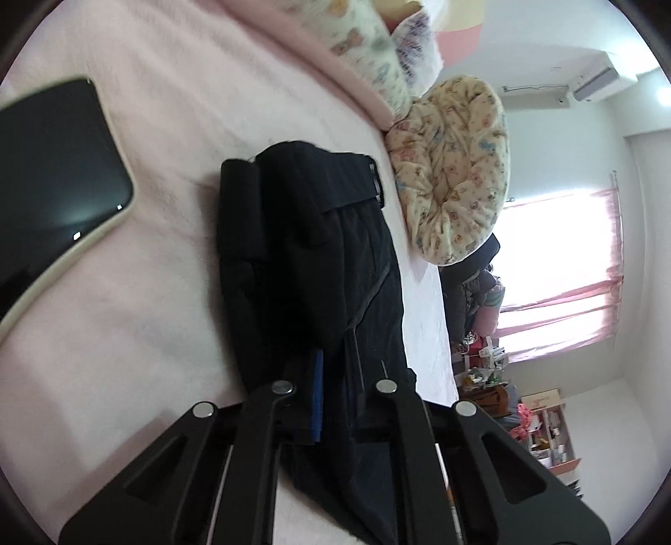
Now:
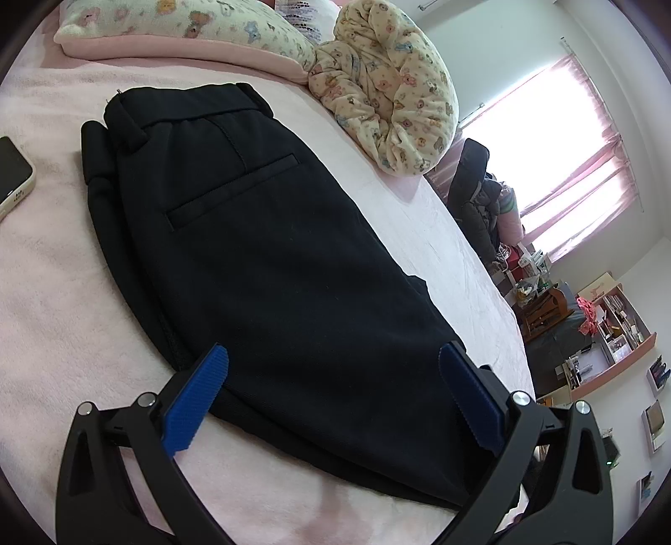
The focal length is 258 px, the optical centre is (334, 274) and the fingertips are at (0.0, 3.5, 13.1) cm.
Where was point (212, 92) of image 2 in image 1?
[355, 168]
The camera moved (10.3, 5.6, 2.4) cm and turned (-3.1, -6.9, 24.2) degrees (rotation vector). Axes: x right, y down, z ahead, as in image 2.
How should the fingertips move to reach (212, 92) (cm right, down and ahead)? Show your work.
In image 1: (355, 168)
Lens distortion: too large to triangulate
Depth ≈ 16.0 cm
Right of the camera ≈ -10.3 cm
Down from the camera ≈ -15.4 cm
From the fingertips = (right, down, depth) − fingertips = (-10.3, -15.4, 16.0) − (0.0, 3.5, 13.1) = (-10.3, -18.9, 2.9) cm
Would closing now pinch that exact spot? no
